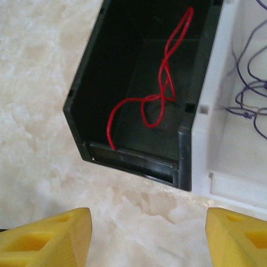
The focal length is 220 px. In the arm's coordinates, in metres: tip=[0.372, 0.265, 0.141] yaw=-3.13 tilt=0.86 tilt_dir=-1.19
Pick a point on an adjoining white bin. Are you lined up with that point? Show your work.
Adjoining white bin: at (248, 189)
Spot straight below the gripper: (202, 214)
Gap right in the image ≈ 0.042 m
Gap up in the image ≈ 0.018 m
Image right, in the arm's axes = (cos(yaw), sin(yaw)) = (cos(-3.13), sin(-3.13)) = (-1.000, -0.012)
Image up, in the arm's axes = (-sin(yaw), cos(yaw)) = (0.012, -1.000)
Move = gap right × image right + gap up × image up = 0.042 × (-1.000, -0.012) + 0.018 × (0.012, -1.000) = (-0.042, -0.019) m
New position = tip + move = (0.372, 0.265) + (-0.042, -0.019) = (0.330, 0.246) m
Length of the move = √((-0.042)² + (-0.019)²) = 0.046 m
Lined up (within 0.02 m)? 0.046 ≥ 0.02, so no
